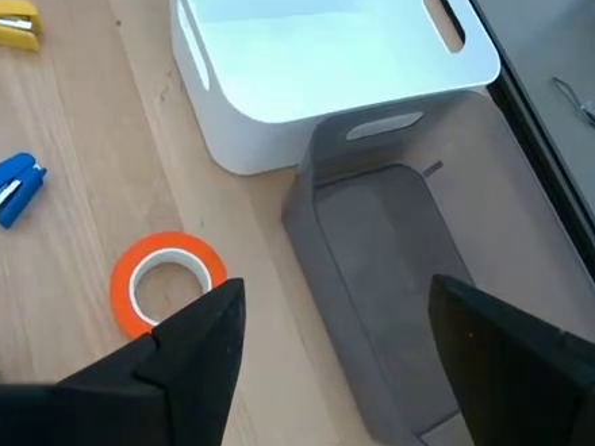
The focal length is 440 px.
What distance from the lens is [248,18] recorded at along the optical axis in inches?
13.07

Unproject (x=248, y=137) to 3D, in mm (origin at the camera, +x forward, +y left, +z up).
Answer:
(237, 27, 47)

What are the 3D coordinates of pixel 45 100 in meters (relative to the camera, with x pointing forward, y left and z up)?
(0.267, 0.156, 0.076)

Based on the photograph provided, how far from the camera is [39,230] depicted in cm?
24.2

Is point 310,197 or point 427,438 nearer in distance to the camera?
point 310,197

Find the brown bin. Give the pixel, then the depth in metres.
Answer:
[402, 277], 0.307 metres

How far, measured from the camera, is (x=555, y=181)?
1.192 feet

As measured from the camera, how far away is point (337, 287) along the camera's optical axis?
24.0 cm

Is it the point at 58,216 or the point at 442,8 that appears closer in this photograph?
the point at 58,216

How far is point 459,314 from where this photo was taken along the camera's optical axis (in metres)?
0.089

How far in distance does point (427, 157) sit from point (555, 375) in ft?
0.925

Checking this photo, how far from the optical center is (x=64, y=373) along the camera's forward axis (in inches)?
8.81

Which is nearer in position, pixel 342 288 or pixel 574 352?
pixel 574 352

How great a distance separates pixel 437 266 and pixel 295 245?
112 millimetres

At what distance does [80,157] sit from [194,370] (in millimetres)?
235

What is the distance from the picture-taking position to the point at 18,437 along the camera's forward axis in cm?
3.5

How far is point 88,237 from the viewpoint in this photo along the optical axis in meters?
0.249

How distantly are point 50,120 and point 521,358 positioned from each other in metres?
0.282
